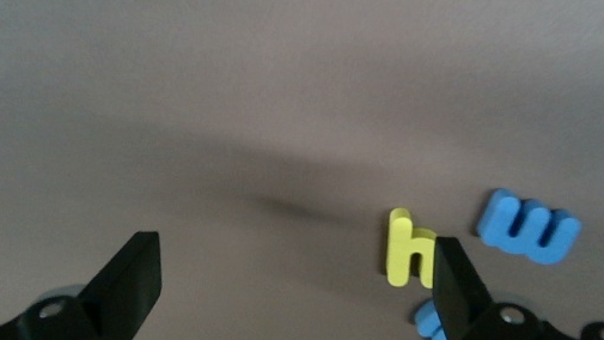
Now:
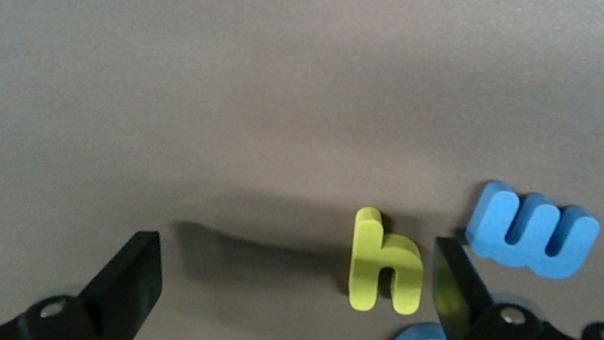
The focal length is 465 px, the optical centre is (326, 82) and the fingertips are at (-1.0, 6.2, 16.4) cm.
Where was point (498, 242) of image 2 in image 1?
[502, 235]
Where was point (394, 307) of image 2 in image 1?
[421, 282]
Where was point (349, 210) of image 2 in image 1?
[374, 197]
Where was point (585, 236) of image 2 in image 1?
[570, 232]
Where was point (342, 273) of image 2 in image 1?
[378, 252]
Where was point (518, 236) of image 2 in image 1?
[518, 231]
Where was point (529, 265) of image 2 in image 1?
[526, 253]
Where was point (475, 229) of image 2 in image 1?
[484, 225]
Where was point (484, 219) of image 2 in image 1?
[492, 218]
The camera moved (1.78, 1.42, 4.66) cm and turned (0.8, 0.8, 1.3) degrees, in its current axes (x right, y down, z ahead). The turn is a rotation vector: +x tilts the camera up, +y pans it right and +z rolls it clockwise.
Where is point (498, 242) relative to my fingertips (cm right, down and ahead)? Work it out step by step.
Match in image 1: (502, 235)
Lens distortion: small
Without the rotation = (502, 235) rotated by (-0.8, -0.8, -1.3) degrees = (499, 237)
Parallax in y = 237 − 242 = -5 px, too small to triangulate
Depth by eye ≈ 14.6 cm
Right of the camera = (x − centre x) × depth / focal length = (498 − 326) × 14.6 / 465 = 5.4 cm
Down from the camera = (y − centre y) × depth / focal length = (242 − 82) × 14.6 / 465 = 5.0 cm
From the fingertips = (right, down, depth) − fingertips = (5.4, 5.0, 14.6) − (-1.0, 6.2, 16.4) = (6.4, -1.2, -1.8) cm
Between the fingers? no
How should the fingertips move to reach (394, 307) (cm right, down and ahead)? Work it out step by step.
Match in image 1: (421, 282)
Lens distortion: small
Without the rotation = (421, 282) rotated by (-0.8, -0.8, -1.3) degrees = (419, 287)
Parallax in x = 419 − 394 = 25 px
Pixels from centre = 419 − 326 = 93 px
Depth = (focal length × move right − pixels from centre × move ahead) / parallax = (465 × 1.78 − 93 × 4.66) / 25 = (827.7 − 433.38) / 25 = 394.32 / 25 = 15.8 cm
Right of the camera = (x − centre x) × depth / focal length = (394 − 326) × 15.8 / 465 = 2.3 cm
Down from the camera = (y − centre y) × depth / focal length = (307 − 82) × 15.8 / 465 = 7.6 cm
From the fingertips = (right, down, depth) − fingertips = (2.3, 7.6, 15.8) − (-1.0, 6.2, 16.4) = (3.3, 1.4, -0.6) cm
Between the fingers? maybe
